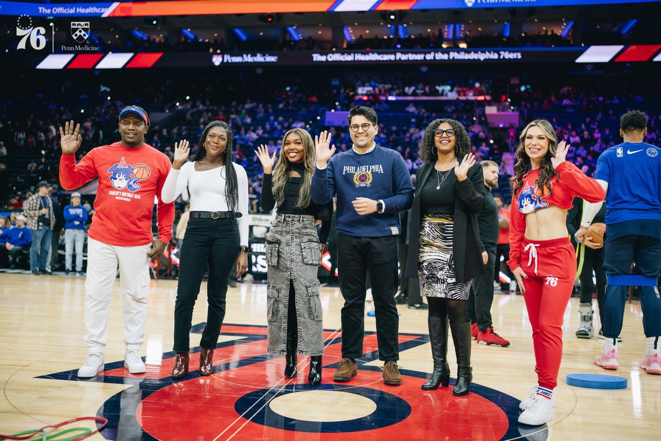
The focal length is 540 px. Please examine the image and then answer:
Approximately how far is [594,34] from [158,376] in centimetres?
2747

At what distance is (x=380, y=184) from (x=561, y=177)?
1.19 meters

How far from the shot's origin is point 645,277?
164 inches

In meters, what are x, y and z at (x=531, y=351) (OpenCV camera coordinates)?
(1.85, 1.20, 4.98)

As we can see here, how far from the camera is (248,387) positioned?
3561 millimetres

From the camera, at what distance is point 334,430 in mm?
2787

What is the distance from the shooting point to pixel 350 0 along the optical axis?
21.7m

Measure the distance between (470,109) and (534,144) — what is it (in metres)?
20.4

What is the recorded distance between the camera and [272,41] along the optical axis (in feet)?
95.3

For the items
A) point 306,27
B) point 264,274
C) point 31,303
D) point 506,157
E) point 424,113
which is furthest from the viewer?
point 306,27

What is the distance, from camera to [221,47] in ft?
86.1

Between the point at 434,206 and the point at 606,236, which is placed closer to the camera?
the point at 434,206

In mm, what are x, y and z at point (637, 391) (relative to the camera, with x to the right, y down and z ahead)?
(2094, 1163, 3689)

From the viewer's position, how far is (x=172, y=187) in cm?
382

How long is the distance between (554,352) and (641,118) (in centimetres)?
230

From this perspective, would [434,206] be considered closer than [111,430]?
No

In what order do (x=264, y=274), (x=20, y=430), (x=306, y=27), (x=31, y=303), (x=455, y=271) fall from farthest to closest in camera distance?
(x=306, y=27), (x=264, y=274), (x=31, y=303), (x=455, y=271), (x=20, y=430)

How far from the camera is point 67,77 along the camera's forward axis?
2731cm

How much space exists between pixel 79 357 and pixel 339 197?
2458 mm

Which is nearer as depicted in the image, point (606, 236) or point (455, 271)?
point (455, 271)

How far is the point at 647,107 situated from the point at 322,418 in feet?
76.3

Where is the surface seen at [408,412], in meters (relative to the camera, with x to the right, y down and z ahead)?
(0.45, 1.10, 3.11)

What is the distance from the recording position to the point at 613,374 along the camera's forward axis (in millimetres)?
4145
